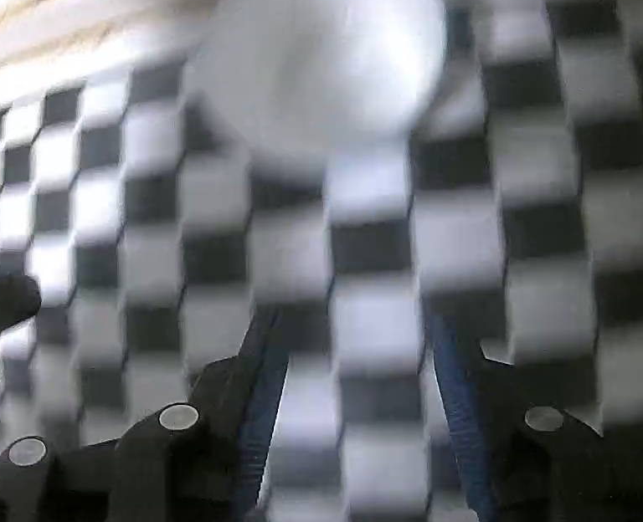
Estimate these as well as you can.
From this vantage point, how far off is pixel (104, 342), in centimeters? Roughly 30.1 cm from the viewpoint.
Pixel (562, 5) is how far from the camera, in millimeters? Estimated at 234 mm.
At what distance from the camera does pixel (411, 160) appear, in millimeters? Its depth is about 255 mm.
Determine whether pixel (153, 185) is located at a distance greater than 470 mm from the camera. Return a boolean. False
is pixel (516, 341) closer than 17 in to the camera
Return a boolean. True
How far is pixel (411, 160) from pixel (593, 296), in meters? Just about 0.115 m.
